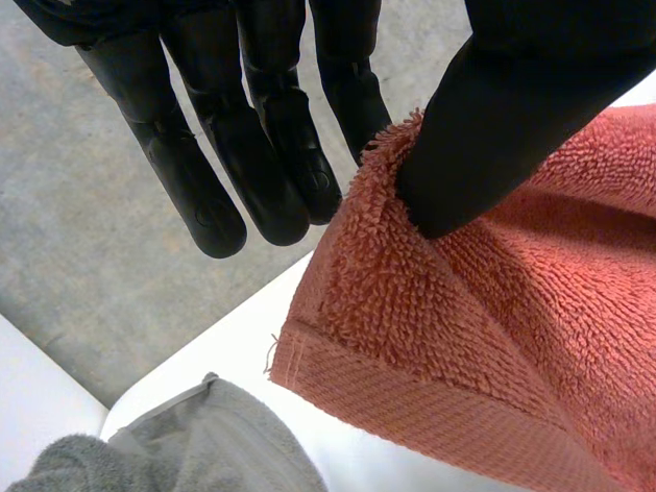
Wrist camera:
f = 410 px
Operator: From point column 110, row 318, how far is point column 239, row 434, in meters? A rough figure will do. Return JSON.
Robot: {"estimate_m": 0.41}
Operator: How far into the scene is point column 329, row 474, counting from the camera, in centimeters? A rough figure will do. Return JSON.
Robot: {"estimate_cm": 29}
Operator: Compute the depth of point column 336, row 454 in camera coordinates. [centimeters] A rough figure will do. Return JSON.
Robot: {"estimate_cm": 30}
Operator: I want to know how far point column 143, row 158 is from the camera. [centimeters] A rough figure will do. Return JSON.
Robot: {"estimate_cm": 62}
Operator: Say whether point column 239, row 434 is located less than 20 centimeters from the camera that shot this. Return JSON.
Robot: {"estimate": false}
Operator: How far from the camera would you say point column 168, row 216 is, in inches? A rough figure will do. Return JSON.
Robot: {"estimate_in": 25}
